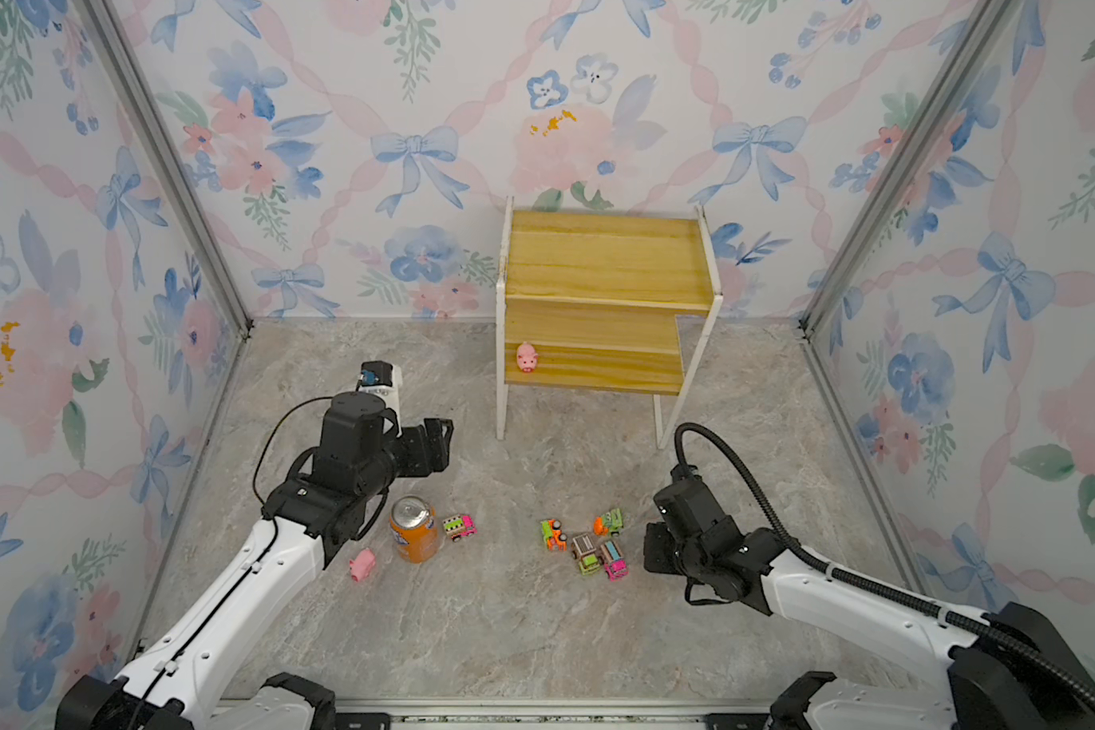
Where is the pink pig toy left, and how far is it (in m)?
(365, 561), 0.901 m
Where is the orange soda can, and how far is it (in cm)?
(413, 528), 83.6 cm
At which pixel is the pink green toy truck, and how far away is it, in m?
(457, 526), 0.917 m
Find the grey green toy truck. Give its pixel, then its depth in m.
(587, 554), 0.888 m
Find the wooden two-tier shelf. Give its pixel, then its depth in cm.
(625, 303), 79.7 cm
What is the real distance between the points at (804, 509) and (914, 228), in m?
0.498
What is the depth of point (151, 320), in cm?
95.5
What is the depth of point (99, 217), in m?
0.824
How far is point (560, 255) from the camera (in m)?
0.864
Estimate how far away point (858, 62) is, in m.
0.875
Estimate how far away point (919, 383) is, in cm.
96.7
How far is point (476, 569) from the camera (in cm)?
90.9
